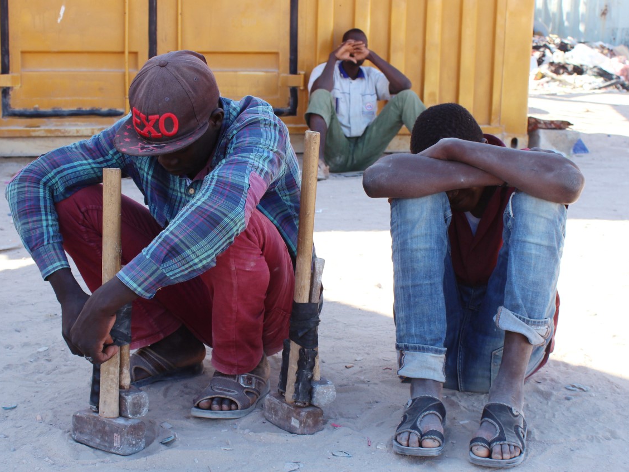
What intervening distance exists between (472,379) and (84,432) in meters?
1.22

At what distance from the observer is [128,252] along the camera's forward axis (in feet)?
7.75

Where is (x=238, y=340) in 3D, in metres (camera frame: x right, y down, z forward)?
(-0.24, 0.33, 2.27)

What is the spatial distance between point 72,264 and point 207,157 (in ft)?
7.26

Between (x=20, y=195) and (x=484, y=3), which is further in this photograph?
(x=484, y=3)

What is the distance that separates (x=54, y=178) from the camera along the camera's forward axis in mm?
2271

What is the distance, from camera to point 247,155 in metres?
2.04

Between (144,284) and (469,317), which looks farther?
(469,317)

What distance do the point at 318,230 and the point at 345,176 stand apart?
2.12 meters

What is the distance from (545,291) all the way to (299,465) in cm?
85

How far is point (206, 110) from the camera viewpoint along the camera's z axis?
2126 mm

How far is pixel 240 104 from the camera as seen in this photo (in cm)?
230

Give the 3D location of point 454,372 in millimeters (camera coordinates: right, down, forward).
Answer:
(466, 455, 2400)

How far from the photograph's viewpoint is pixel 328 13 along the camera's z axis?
692 cm

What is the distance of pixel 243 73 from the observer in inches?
273

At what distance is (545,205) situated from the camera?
2.04 meters

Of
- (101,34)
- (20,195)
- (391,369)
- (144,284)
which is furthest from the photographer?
(101,34)

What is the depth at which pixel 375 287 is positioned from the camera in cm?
365

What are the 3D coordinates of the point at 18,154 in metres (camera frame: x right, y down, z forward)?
(-2.75, -0.76, 6.73)

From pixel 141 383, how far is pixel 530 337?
51.9 inches

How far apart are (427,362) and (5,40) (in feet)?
18.9

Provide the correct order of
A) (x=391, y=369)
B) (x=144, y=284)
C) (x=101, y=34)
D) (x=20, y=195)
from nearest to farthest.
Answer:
(x=144, y=284) → (x=20, y=195) → (x=391, y=369) → (x=101, y=34)

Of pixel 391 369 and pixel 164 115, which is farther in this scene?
pixel 391 369
